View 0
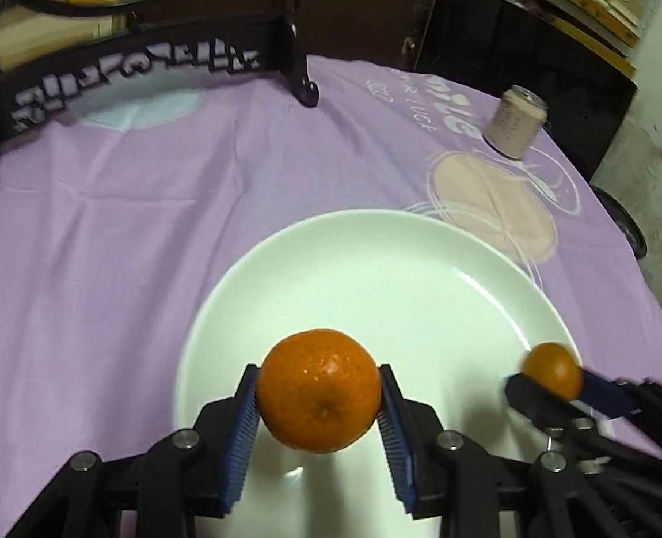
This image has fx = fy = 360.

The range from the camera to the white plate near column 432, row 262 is 246 mm.
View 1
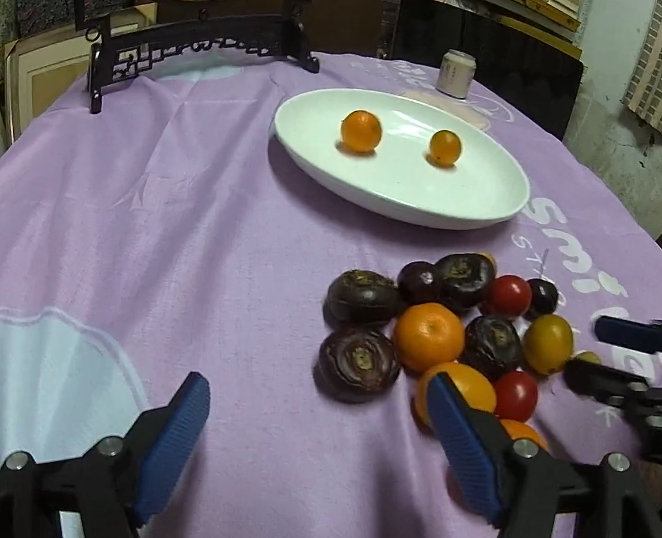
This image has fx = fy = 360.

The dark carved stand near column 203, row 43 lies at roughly 471 mm from the camera.
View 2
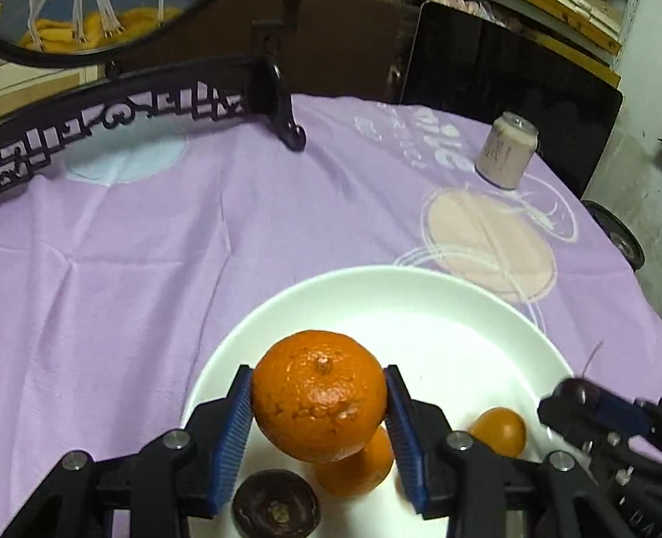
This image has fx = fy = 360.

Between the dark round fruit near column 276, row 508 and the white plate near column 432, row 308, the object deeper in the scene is the white plate.
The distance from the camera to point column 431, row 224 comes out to 334 mm.
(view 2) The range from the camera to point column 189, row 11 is 258 mm.
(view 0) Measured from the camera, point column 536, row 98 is 376 mm away.
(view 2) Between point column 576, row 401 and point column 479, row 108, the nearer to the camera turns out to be point column 576, row 401.
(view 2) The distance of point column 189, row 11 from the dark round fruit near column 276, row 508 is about 397 mm.
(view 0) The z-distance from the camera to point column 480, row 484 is 57 mm.
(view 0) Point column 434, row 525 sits 151 mm from the camera.
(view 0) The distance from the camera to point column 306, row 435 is 94 mm.
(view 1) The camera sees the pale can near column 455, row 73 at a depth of 561 mm.
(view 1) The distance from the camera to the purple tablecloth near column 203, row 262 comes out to 205 mm.
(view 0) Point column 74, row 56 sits 232 mm from the camera.
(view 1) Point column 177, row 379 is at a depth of 154 mm.
